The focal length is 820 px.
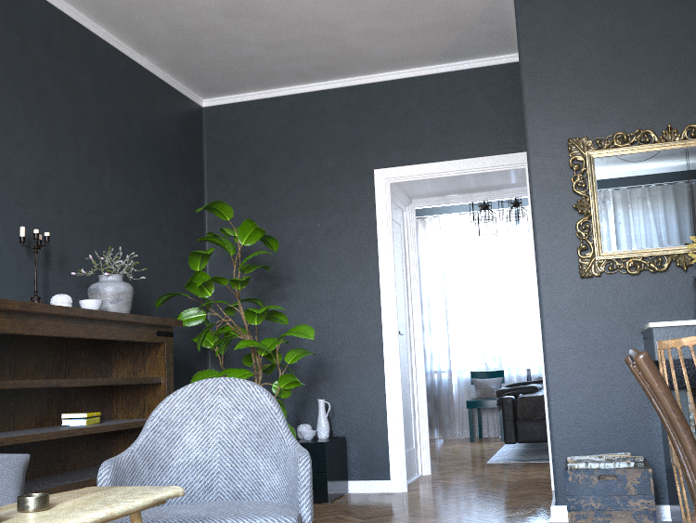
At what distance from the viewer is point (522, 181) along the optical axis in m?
6.38

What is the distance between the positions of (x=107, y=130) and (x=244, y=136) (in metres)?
1.45

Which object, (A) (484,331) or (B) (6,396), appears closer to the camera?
(B) (6,396)

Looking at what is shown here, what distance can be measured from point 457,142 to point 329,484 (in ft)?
8.25

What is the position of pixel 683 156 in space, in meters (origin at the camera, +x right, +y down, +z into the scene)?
(1.77, -0.55, 4.34)

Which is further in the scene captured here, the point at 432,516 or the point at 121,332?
the point at 432,516

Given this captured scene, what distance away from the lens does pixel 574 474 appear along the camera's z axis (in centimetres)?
376

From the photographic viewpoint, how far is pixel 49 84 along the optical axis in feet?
14.9

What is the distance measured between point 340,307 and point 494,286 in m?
4.59

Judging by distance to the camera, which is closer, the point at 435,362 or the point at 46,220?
the point at 46,220

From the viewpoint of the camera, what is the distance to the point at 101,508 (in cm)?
170

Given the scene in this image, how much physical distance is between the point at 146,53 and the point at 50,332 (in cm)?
249

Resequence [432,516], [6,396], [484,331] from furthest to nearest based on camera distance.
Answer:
[484,331] → [432,516] → [6,396]

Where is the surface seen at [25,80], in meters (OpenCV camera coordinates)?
(-1.70, -0.96, 4.33)

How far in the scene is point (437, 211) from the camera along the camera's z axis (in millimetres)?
10745

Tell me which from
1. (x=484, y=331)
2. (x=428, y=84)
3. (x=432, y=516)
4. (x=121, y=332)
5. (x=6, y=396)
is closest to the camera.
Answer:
(x=6, y=396)

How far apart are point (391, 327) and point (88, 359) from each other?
2124 mm

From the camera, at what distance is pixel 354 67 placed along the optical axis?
593 centimetres

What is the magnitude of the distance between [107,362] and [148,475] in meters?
2.27

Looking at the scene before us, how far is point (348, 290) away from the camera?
596cm

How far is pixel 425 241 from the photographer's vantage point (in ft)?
34.5

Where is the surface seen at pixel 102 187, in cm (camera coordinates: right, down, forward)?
(-149, -45, 497)

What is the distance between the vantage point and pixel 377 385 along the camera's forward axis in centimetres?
581
